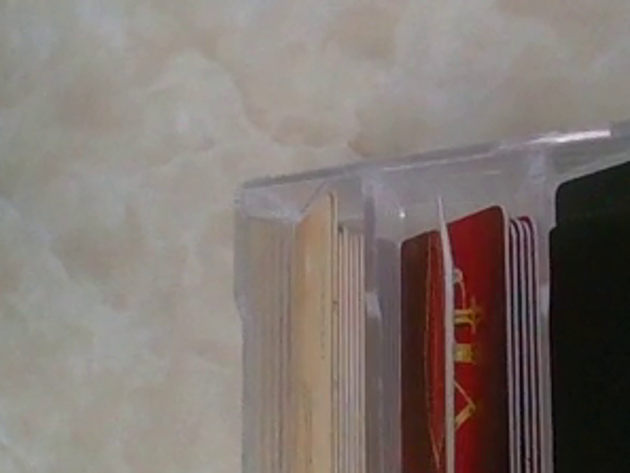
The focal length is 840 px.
Order the point at (x=107, y=189) and the point at (x=372, y=138) by distance to the camera: which is closest?
[1] the point at (x=107, y=189)
[2] the point at (x=372, y=138)
2
The point at (x=68, y=5) is how far from the camera?
[1] 10.5 inches
[2] 22.7 inches
[3] 48.9 inches
1
What's the depth of the point at (x=440, y=136) in this frame?
[1] 11.1 inches
[2] 7.8 inches
2
